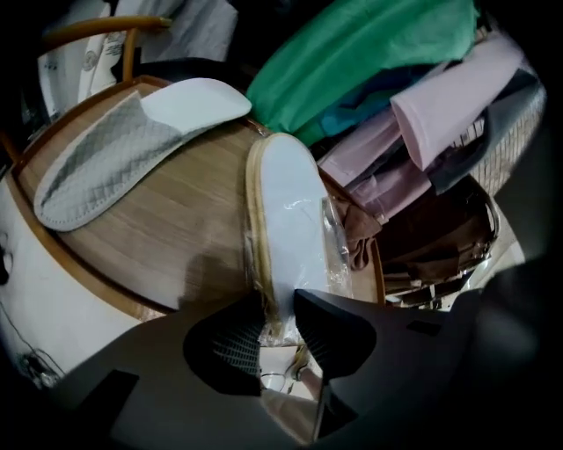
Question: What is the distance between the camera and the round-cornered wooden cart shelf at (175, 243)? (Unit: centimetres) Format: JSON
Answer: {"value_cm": 9.2}

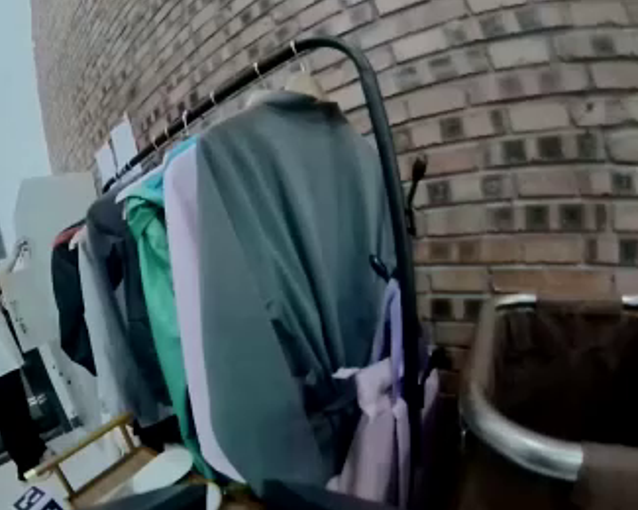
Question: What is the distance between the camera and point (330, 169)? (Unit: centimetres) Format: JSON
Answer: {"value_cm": 47.8}

